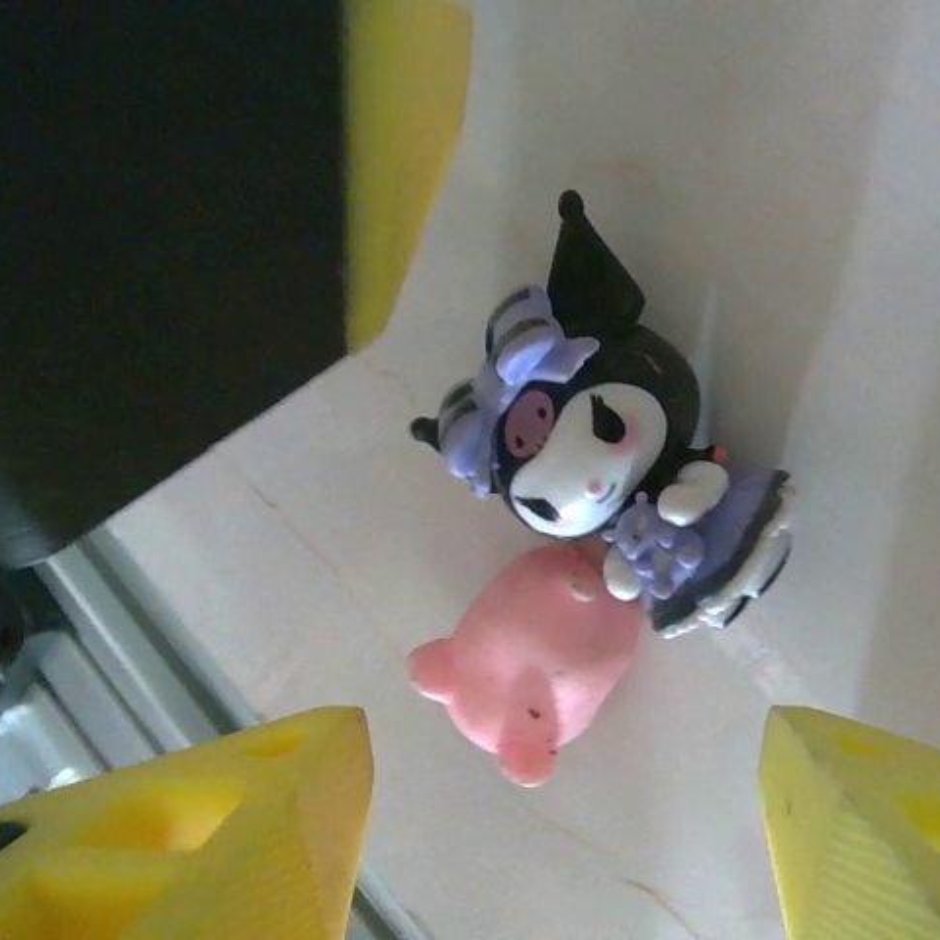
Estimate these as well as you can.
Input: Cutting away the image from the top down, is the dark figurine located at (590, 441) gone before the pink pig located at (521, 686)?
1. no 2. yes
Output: 2
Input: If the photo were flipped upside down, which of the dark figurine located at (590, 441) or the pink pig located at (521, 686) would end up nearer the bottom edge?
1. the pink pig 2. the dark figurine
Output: 2
